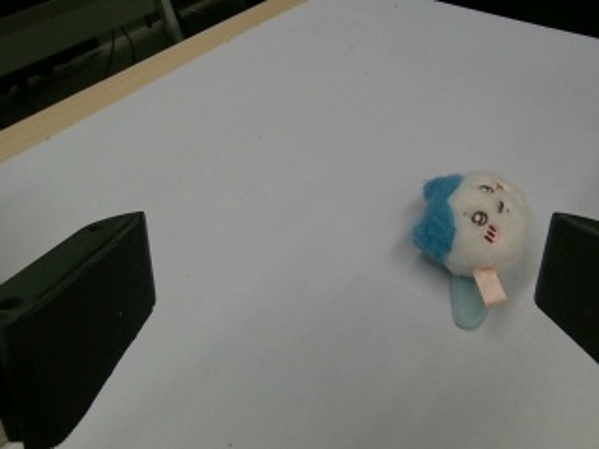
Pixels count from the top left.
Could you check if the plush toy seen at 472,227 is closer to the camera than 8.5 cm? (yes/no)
No.
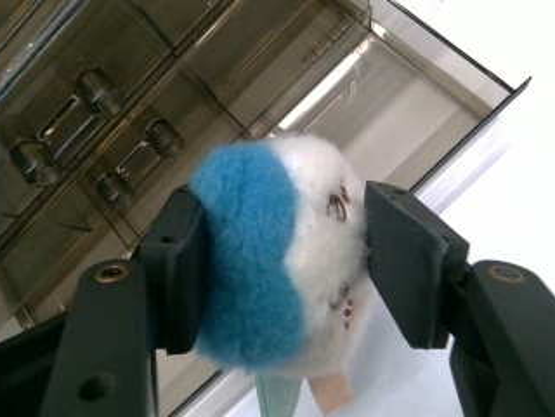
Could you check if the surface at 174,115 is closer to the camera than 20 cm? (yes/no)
Yes.
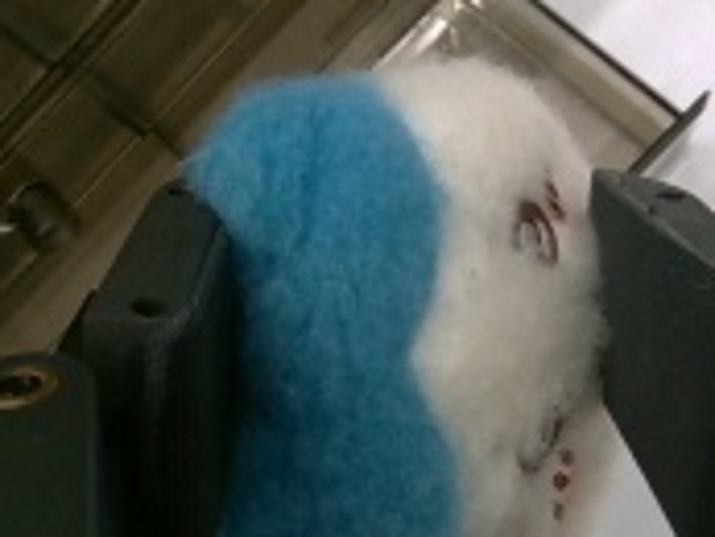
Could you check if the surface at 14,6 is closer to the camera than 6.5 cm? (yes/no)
No.
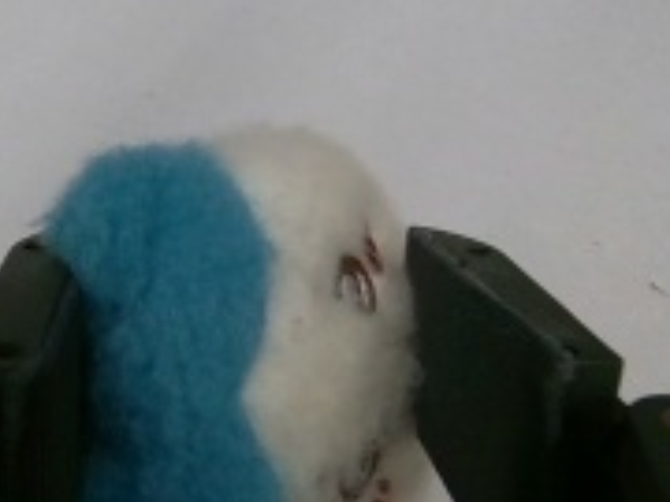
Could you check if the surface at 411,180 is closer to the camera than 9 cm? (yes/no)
No.
